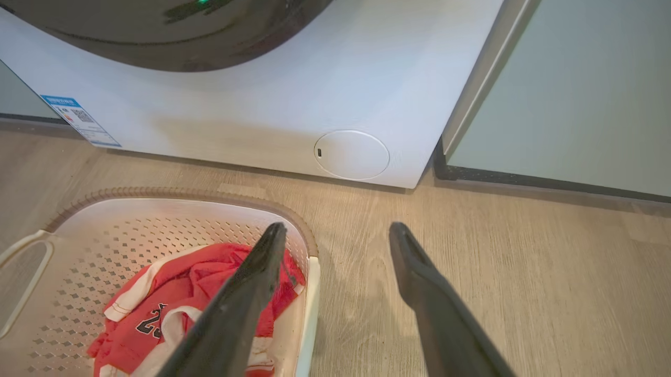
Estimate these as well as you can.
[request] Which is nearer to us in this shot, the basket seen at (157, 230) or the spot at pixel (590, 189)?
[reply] the basket seen at (157, 230)
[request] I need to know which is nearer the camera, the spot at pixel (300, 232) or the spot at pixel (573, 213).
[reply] the spot at pixel (300, 232)
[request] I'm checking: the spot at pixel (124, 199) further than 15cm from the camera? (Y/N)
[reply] Y
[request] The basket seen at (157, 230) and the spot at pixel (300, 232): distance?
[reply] 19.4cm
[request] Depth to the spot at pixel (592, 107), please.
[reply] 27.0cm
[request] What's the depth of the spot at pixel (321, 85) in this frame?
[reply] 28.1cm
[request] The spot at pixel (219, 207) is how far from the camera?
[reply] 28.3cm
